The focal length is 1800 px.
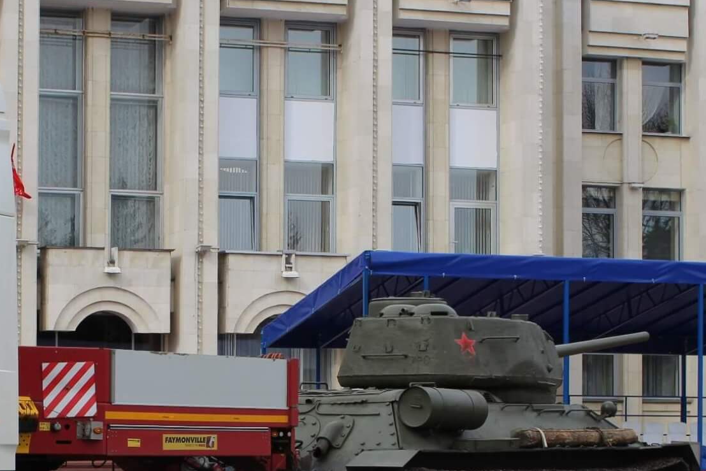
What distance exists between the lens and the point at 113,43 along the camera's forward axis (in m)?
36.7

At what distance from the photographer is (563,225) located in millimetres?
41855

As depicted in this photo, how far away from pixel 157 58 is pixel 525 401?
1948 cm

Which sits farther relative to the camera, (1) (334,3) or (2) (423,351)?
(1) (334,3)

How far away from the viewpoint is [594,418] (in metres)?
20.1

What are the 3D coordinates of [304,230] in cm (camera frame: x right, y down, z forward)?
(-100, -11, 3770)

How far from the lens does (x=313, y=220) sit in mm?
37830

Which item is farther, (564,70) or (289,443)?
(564,70)

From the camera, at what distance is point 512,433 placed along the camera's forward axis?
17955 millimetres

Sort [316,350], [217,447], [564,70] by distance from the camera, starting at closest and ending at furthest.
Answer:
[217,447] → [316,350] → [564,70]

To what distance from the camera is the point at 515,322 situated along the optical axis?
19.1 m

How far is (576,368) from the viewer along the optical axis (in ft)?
137

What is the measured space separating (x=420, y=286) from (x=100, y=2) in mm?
10677

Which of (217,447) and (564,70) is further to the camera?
(564,70)

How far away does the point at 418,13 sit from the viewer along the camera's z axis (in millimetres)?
38140

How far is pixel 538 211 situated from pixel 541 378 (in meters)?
19.7

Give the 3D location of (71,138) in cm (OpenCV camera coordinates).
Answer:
(-572, -198, 3649)

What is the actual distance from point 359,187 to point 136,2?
5.89 m

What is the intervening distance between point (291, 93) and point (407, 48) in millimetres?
2940

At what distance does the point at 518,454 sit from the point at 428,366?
1.26 m

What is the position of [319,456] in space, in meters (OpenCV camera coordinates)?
(-0.30, 2.04, 16.65)

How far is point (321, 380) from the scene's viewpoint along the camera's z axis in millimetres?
35432

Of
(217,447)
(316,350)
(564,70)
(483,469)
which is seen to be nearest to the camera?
(217,447)
